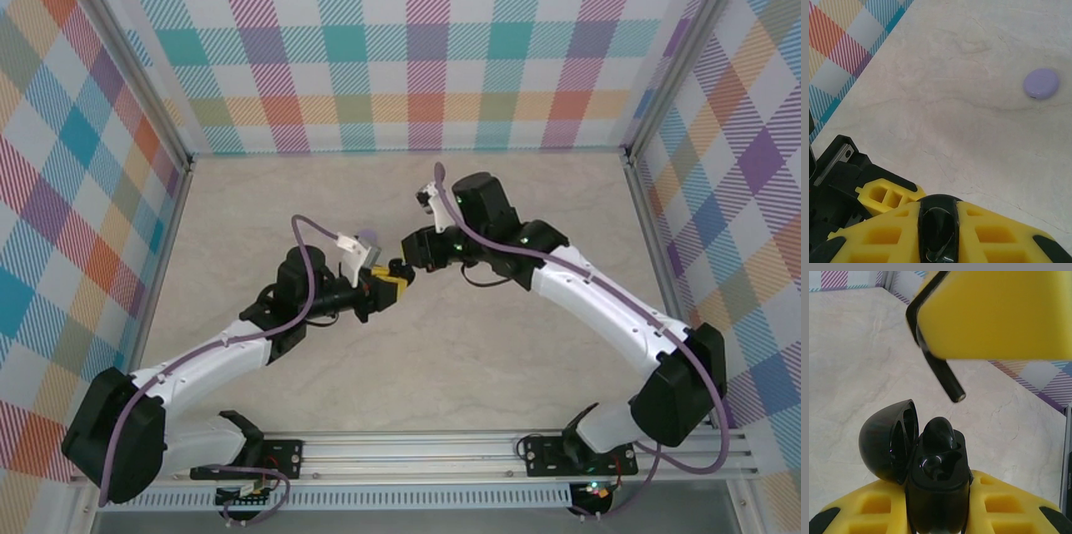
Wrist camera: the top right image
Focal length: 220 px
- Relative to the tiny black earbud at x=938, y=222, how far back does the point at x=847, y=54 sit? Roughly is fine. Don't use digits.
- Five hundred thirty millimetres.
- Distance of the point at x=830, y=117 from the lens? Roughly is fine. Don't use digits.
- Six hundred six millimetres.
- Can you tell how much farther the camera is from the point at x=1019, y=29 than from the point at x=1058, y=113? Roughly is fine. Don't use digits.
- Eighty-four millimetres.
- Tell which is farther away: the point at x=847, y=65 or the point at x=851, y=153.
- The point at x=847, y=65.
- What's the spatial distance between the point at x=847, y=65 and the tiny black earbud at x=938, y=222? Roughly is fine. Don't use digits.
- Six hundred fifty-six millimetres.
- Estimate how far from the lens the point at x=963, y=91 is. Roughly is fine. Don't use digits.
- Four hundred seventeen millimetres.
